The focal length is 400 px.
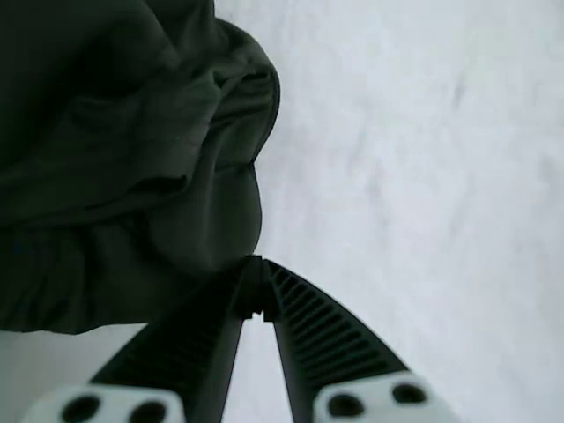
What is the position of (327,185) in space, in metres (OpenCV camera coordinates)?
(0.017, -0.009, 0.143)

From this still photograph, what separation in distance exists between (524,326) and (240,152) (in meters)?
0.118

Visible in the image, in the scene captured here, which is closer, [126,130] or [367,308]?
[126,130]

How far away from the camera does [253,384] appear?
150 mm

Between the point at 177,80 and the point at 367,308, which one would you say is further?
the point at 367,308

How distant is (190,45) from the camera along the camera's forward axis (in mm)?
129

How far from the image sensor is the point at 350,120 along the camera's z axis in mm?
141

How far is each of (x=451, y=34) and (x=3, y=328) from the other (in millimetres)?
188

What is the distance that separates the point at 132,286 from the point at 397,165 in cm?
10.2

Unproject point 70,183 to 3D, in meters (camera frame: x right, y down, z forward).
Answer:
(-0.063, -0.008, 0.120)

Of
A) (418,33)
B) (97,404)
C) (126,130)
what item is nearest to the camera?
(97,404)

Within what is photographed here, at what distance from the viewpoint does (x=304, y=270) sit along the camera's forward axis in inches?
5.76

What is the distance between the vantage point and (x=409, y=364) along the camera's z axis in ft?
0.478

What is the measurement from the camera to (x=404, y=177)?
0.463 feet

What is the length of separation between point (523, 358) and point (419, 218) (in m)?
0.062

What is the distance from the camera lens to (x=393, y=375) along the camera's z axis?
0.080 metres

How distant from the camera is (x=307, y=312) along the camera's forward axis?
0.102m

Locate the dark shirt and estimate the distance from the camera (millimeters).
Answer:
[132,150], 114 millimeters
